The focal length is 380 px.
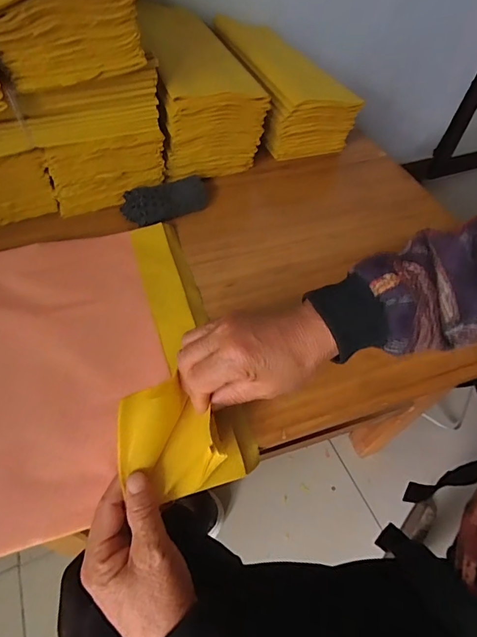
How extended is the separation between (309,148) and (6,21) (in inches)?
16.65

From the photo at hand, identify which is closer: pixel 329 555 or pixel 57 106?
pixel 57 106

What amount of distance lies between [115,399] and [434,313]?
26.7 centimetres

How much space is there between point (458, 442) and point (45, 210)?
859 mm

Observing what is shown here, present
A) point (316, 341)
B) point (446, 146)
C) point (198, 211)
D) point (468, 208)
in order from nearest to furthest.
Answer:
1. point (316, 341)
2. point (198, 211)
3. point (446, 146)
4. point (468, 208)

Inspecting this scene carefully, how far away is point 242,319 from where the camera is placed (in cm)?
30.7

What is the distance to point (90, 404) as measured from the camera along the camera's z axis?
13.26 inches

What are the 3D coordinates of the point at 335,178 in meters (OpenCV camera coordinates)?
(0.147, -0.214, 0.574)

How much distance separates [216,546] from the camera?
0.410 metres

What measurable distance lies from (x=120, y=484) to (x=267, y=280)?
26.0 cm

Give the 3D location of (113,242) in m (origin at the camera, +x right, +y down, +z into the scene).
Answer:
(-0.148, -0.091, 0.442)

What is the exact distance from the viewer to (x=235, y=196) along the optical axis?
52.9 centimetres

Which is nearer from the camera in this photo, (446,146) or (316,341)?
(316,341)

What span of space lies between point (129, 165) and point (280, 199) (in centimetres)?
21.3

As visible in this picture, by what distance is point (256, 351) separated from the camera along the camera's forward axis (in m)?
0.286

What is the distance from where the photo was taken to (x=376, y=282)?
0.982ft

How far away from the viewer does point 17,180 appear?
0.428m

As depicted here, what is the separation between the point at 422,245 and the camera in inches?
12.12

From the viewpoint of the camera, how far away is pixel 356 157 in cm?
60.7

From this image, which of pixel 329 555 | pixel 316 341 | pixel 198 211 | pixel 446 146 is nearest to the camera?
pixel 316 341

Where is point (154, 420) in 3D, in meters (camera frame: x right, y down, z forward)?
(-0.063, 0.074, 0.292)

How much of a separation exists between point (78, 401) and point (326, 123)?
49.9 centimetres

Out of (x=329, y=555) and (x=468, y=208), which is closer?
(x=329, y=555)
